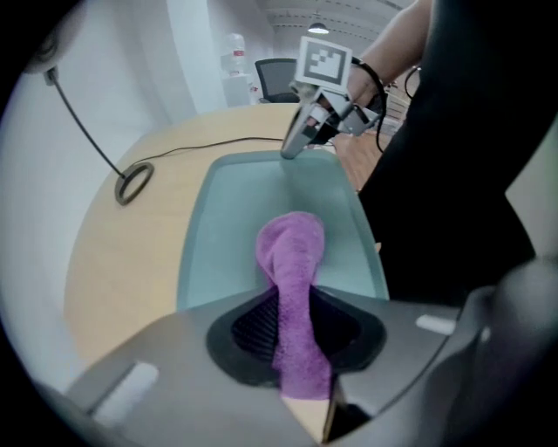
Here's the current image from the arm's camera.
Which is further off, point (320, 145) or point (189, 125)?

Point (189, 125)

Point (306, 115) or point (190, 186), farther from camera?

Point (190, 186)

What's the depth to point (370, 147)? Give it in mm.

1553 mm

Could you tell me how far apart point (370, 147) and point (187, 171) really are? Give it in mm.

2221 mm

